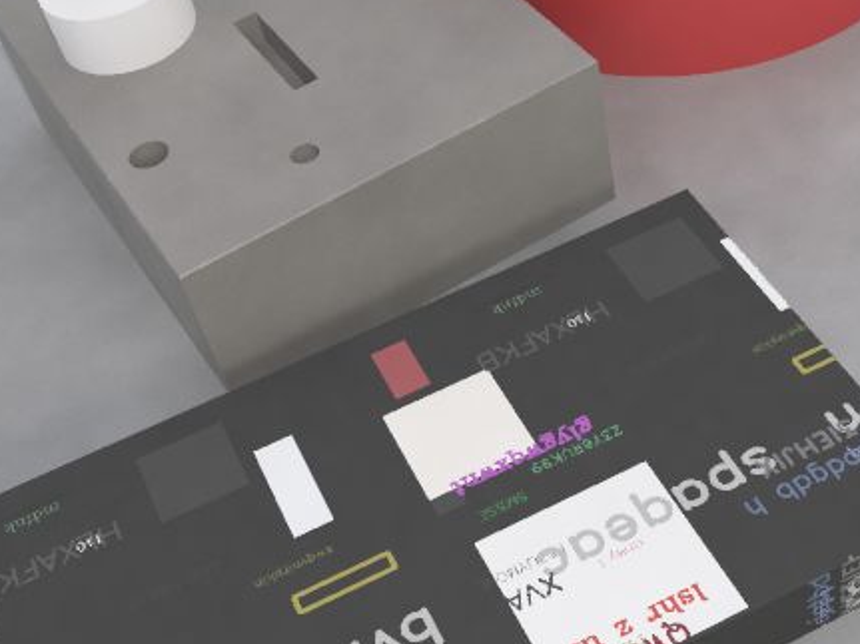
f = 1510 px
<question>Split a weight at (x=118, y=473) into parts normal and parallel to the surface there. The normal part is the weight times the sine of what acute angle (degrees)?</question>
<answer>90</answer>
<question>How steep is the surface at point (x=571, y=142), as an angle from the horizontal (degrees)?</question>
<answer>90</answer>
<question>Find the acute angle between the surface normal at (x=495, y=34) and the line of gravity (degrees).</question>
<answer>0</answer>
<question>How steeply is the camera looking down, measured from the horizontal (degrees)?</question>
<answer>45</answer>
